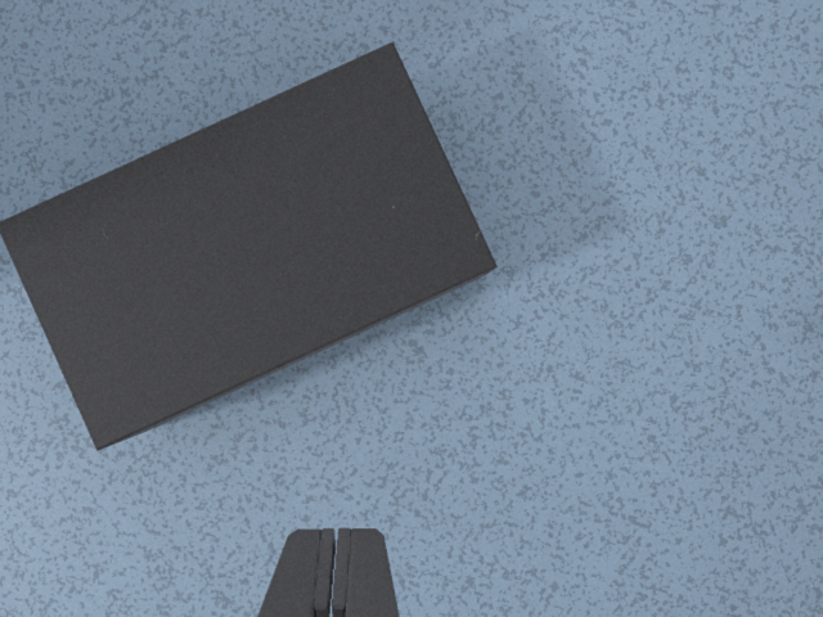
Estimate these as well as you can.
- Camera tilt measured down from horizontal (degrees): 89
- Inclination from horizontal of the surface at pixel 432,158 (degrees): 0
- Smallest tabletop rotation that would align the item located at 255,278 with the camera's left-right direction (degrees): 25
